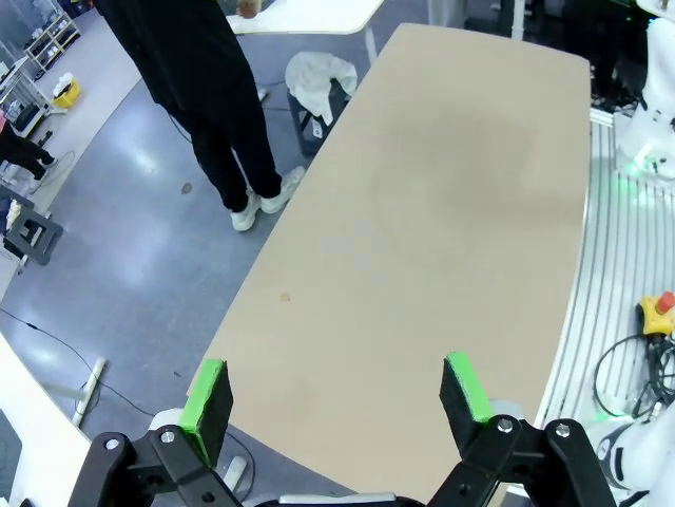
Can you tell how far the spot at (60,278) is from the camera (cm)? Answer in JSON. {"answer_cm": 219.7}
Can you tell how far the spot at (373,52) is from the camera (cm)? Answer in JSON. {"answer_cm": 144.2}
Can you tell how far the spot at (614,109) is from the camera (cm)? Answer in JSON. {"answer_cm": 162.0}
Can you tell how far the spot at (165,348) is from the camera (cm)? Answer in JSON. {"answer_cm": 176.4}
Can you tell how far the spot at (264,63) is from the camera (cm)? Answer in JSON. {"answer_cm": 260.0}
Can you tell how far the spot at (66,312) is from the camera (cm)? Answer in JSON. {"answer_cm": 204.8}
